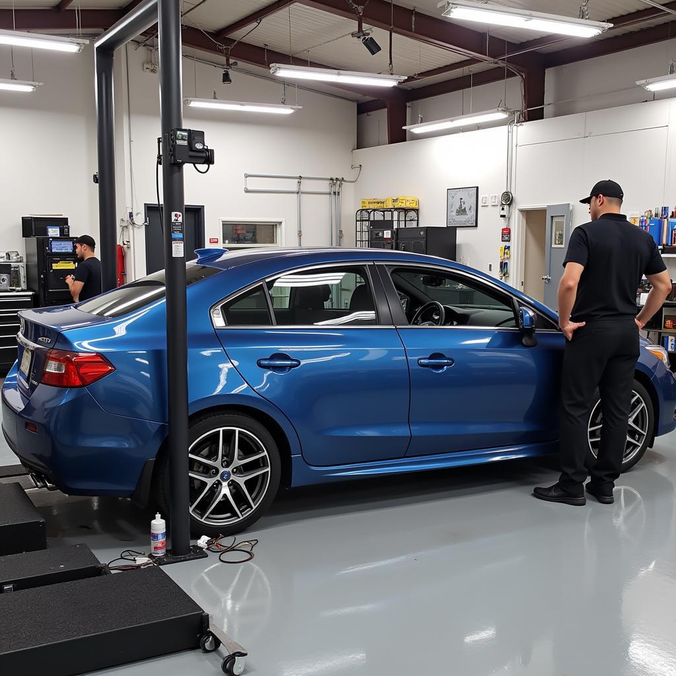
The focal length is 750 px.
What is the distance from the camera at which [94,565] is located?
9.65ft

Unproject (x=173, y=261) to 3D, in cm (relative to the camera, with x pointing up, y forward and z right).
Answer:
(32, 317, -70)

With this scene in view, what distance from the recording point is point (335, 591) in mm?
3023

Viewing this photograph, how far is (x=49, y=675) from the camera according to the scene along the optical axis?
2.31m

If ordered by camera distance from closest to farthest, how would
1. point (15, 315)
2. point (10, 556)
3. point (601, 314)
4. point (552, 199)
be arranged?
point (10, 556), point (601, 314), point (15, 315), point (552, 199)

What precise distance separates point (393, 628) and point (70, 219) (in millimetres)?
10626

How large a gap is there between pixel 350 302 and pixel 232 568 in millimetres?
1481

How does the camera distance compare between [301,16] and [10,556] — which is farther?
[301,16]

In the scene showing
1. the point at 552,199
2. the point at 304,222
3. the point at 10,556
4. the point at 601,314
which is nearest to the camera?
the point at 10,556

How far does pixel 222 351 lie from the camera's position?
3453 mm

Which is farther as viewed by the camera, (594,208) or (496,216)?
(496,216)

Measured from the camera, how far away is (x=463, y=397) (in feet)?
13.1

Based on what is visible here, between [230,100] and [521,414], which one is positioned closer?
[521,414]

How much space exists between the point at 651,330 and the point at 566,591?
6.60m

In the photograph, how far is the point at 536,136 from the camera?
11203mm

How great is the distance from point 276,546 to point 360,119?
12964 mm

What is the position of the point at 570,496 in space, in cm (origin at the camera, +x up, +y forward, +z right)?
(-88, 411, 128)

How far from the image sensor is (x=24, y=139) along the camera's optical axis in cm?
1152

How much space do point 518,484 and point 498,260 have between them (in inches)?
316

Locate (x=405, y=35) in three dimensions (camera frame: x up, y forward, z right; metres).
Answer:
(4.23, 10.42, 0.95)

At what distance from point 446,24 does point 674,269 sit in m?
4.73

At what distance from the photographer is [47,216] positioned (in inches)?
448

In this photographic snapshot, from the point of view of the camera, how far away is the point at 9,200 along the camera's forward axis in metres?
11.4
